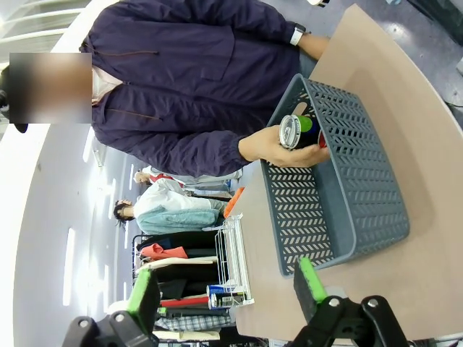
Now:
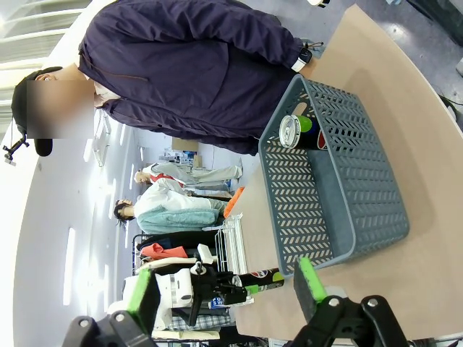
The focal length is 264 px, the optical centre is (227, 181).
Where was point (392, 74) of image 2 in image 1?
[392, 74]
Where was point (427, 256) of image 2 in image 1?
[428, 257]
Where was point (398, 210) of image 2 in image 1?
[398, 210]
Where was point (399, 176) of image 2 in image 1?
[400, 176]
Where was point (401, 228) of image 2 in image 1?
[401, 228]
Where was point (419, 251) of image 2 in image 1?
[420, 252]
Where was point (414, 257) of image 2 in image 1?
[414, 257]
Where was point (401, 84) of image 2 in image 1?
[402, 83]
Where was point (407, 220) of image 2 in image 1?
[407, 220]
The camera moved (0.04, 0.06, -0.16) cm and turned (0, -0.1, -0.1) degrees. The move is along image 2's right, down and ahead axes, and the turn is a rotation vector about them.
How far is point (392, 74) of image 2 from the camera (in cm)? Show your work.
Match in image 1: (392, 74)
Lens distortion: too large to triangulate
Estimated depth ~ 38.3 cm
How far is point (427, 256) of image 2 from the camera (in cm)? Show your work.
Match in image 1: (428, 257)
Lens distortion: too large to triangulate
Estimated depth ~ 30.5 cm
